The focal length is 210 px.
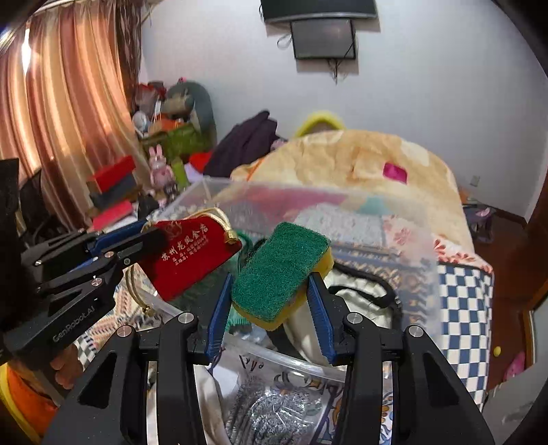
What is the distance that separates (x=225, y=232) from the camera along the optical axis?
169 mm

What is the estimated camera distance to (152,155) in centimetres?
95.3

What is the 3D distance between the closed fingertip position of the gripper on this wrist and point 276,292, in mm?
25

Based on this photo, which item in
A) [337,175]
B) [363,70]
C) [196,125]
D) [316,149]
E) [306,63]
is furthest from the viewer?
[196,125]

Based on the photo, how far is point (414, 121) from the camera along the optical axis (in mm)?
1030

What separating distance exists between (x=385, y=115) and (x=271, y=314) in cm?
150.0

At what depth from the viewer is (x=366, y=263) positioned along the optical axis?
0.209 metres

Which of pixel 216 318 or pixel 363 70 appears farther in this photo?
pixel 363 70

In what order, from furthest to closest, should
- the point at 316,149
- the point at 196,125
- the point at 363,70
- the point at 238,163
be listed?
the point at 196,125
the point at 363,70
the point at 238,163
the point at 316,149

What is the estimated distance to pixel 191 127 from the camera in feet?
4.794

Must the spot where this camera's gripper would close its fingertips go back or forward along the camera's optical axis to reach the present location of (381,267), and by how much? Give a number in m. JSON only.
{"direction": "forward", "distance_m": 0.072}

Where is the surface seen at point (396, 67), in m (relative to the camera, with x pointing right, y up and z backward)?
(0.802, 1.001, -0.854)

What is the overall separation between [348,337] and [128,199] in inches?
48.56

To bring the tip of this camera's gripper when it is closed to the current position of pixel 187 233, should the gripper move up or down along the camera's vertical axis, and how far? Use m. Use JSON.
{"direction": "up", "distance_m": 0.031}

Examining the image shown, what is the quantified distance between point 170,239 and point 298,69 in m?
1.483

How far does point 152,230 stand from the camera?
0.137m

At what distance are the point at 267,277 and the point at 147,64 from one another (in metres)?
2.414

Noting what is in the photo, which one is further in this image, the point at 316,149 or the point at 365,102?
the point at 365,102

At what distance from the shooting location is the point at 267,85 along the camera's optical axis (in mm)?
1286

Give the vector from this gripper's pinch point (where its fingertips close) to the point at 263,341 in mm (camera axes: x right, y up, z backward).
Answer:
(-5, -64, -39)

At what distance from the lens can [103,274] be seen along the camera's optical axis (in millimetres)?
95

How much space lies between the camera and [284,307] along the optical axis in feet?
0.337

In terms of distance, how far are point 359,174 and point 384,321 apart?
0.536m

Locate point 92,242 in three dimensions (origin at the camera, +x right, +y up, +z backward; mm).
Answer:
(-137, -12, -123)

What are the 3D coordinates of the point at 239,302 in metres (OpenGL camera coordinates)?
(-0.015, -0.039, -0.104)

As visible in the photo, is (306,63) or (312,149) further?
(306,63)

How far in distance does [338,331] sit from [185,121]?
1815 mm
